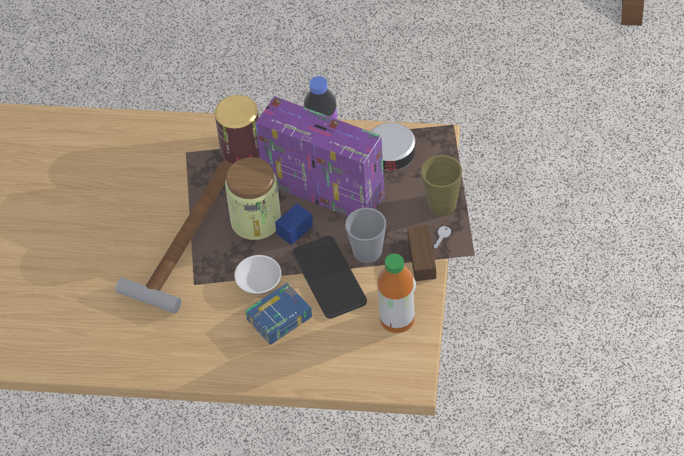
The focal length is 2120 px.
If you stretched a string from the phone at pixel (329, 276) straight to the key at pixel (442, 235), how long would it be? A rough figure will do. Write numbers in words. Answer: Twenty-one centimetres
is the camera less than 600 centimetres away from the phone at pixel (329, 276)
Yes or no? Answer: Yes
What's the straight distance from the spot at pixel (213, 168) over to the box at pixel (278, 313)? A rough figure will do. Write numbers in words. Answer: Thirty-five centimetres
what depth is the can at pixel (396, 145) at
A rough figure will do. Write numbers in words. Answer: Three hundred sixty-six centimetres
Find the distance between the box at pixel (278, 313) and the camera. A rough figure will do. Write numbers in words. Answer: Three hundred forty-seven centimetres
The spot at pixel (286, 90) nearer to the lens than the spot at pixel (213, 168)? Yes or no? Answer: No
